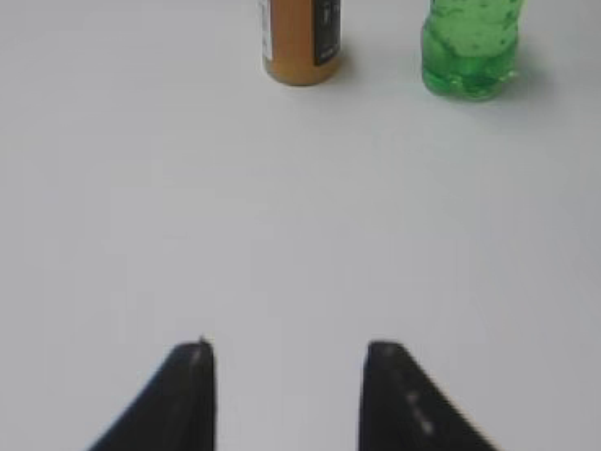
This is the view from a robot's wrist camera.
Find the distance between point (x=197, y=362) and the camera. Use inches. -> About 4.3 in
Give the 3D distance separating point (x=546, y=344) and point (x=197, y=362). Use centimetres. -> About 29.8 cm
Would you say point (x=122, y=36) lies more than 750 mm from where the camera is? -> No
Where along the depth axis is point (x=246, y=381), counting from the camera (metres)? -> About 0.362 m
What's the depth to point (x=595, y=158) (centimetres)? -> About 45.7 cm
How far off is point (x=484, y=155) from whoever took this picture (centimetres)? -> About 45.9 cm
